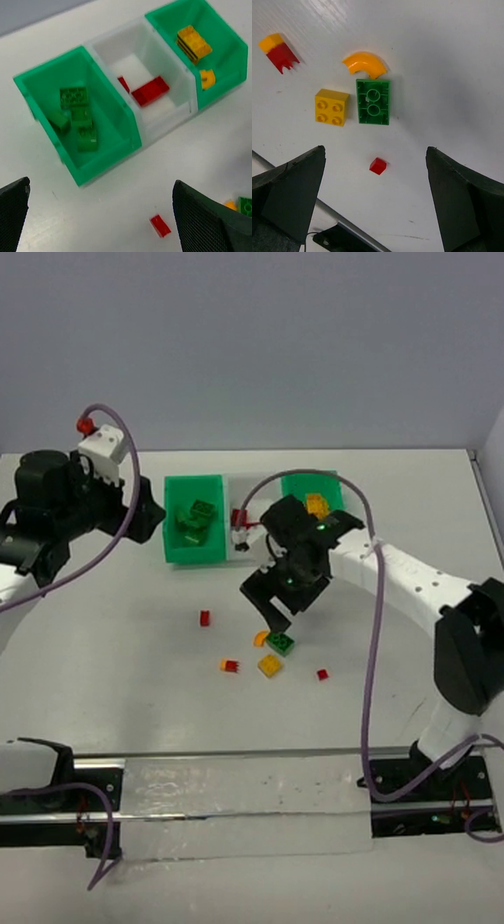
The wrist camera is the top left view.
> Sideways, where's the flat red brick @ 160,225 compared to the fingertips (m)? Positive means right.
0.082
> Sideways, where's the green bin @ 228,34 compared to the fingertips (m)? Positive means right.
0.206
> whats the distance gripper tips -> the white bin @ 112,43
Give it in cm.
34.3
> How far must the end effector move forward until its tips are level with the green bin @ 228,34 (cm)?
35.8
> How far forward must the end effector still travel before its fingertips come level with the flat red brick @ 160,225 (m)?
0.083
